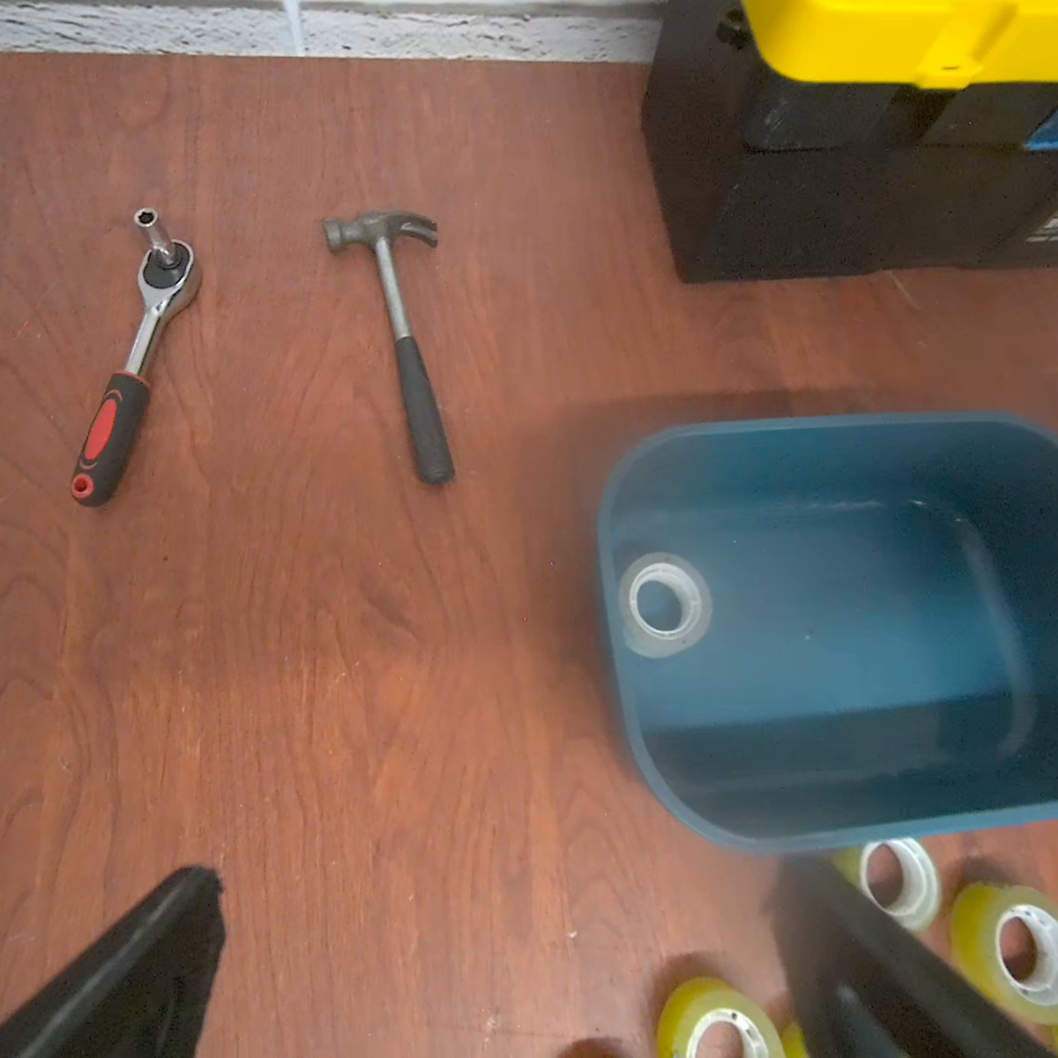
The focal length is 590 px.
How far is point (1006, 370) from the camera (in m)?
0.378
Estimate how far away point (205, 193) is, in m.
0.371
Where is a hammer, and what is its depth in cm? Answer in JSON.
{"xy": [384, 226], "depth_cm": 35.6}
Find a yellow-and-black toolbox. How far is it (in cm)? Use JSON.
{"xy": [866, 134], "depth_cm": 26.7}
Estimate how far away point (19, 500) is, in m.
0.302
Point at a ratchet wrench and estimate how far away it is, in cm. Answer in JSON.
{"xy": [167, 266], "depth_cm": 33.4}
